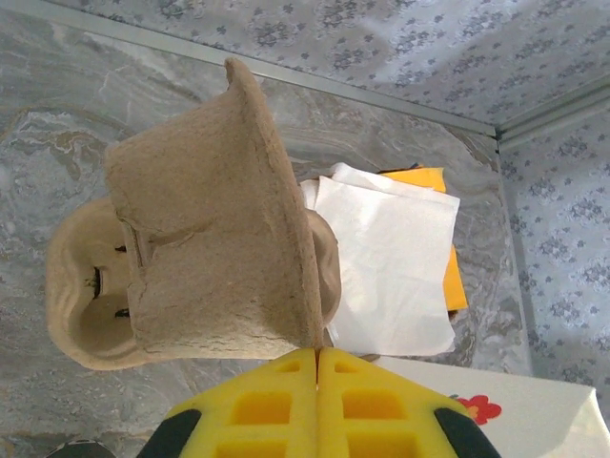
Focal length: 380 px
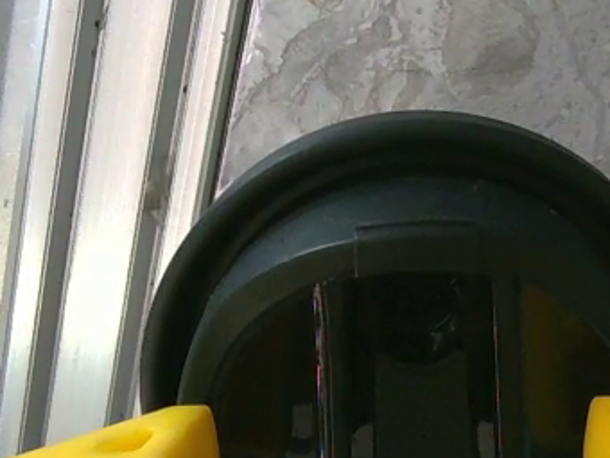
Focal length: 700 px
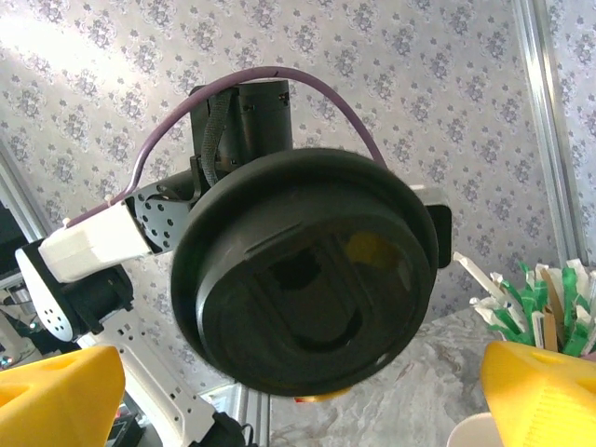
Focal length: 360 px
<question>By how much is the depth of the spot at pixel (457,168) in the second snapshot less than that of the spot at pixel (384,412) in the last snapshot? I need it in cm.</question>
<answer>49.0</answer>
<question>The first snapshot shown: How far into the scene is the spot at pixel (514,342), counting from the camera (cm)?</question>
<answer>63.6</answer>
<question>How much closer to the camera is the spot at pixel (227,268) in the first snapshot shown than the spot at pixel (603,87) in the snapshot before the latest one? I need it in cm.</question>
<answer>10.5</answer>
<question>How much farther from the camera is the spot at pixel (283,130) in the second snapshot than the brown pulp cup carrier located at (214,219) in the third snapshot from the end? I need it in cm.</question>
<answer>12.7</answer>
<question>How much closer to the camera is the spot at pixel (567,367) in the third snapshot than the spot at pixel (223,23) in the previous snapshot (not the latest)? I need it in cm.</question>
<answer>14.6</answer>
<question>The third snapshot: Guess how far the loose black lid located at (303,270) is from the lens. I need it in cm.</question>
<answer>9.6</answer>
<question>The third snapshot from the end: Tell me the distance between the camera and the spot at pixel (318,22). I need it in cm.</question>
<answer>44.8</answer>
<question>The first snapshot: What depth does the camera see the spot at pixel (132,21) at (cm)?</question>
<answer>42.4</answer>
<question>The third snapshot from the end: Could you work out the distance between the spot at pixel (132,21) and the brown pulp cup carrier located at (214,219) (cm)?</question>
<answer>44.1</answer>
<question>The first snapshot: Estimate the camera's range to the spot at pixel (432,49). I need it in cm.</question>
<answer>51.2</answer>
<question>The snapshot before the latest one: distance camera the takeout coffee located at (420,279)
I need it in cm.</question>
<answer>9.4</answer>
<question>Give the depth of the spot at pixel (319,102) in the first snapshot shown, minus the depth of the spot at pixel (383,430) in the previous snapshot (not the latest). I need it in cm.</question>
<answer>42.4</answer>
